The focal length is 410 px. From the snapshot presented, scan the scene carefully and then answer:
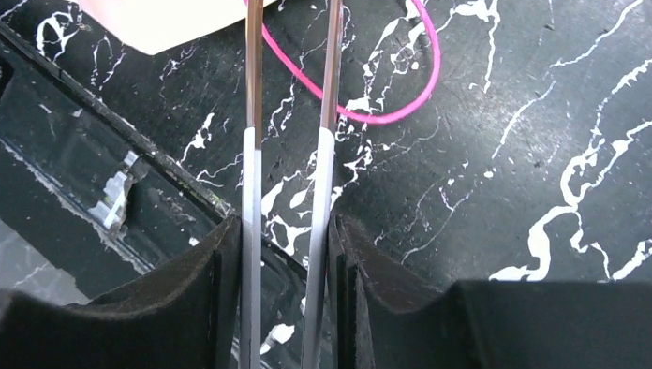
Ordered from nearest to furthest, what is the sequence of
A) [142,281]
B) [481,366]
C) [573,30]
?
[481,366] < [142,281] < [573,30]

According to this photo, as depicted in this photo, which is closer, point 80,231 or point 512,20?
point 512,20

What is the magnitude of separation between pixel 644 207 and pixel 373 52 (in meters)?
0.178

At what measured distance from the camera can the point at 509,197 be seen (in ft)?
0.810

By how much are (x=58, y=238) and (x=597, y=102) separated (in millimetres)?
376

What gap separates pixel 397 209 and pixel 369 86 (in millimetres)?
78

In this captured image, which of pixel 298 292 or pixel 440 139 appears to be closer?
pixel 440 139

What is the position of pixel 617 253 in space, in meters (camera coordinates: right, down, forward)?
(0.169, 0.040, 0.242)

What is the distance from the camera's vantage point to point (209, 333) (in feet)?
0.291

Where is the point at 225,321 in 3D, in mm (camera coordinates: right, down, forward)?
(-27, 36, 106)

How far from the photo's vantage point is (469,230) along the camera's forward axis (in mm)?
254

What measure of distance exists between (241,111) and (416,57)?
0.116 m

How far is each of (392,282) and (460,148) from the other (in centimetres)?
18.2

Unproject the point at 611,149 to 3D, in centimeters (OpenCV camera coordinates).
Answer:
(16.1, -2.0, 23.4)

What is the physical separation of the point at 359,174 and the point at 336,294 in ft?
0.483

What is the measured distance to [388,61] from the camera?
9.69 inches

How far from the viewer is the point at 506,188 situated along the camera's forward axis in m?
0.246

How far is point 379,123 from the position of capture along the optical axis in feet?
0.827

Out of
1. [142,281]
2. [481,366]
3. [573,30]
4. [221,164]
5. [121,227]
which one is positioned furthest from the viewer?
[121,227]

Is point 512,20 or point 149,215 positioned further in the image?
point 149,215

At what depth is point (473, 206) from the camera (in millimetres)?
251

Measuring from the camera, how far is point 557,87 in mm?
234

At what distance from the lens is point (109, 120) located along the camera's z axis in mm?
284
